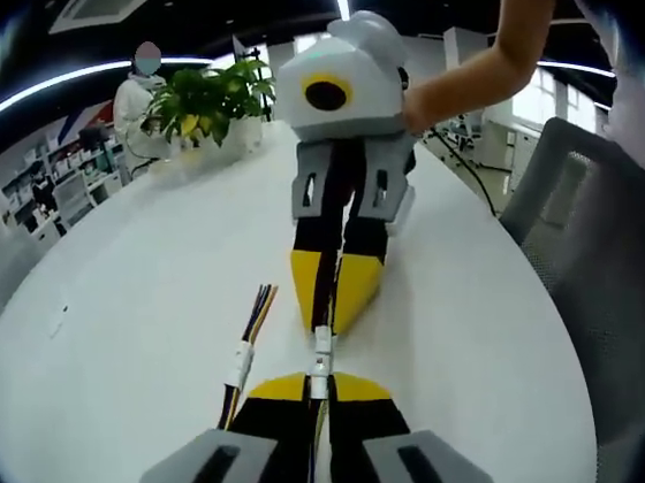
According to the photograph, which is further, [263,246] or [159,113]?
[159,113]

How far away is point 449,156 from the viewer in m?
2.961

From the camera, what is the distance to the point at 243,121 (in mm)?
567

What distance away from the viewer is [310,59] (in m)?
0.108

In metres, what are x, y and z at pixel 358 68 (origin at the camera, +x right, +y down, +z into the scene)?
(0.019, -0.094, 0.106)

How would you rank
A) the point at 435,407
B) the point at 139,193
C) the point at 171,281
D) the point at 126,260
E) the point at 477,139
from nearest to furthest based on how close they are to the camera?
the point at 435,407, the point at 171,281, the point at 126,260, the point at 139,193, the point at 477,139

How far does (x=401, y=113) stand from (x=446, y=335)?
0.150 metres

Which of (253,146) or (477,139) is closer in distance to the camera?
(253,146)

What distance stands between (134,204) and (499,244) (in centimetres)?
76.8

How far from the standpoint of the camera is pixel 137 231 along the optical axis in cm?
34.9

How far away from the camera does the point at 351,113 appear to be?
13.2 cm

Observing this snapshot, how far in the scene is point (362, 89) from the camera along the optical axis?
0.380 feet

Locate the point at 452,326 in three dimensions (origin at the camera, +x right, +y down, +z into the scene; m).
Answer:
(0.093, 0.059, 0.149)

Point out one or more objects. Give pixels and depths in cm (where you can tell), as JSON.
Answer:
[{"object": "white table", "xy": [128, 263], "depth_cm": 26.3}, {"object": "grey mesh chair", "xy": [601, 252]}, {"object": "small white JST connector", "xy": [319, 365], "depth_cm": 11.8}, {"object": "potted plant", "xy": [211, 97], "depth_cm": 49.5}]

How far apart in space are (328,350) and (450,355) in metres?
0.082

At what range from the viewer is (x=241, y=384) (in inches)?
5.01

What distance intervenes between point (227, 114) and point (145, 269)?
47.7cm

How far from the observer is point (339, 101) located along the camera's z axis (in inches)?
4.92
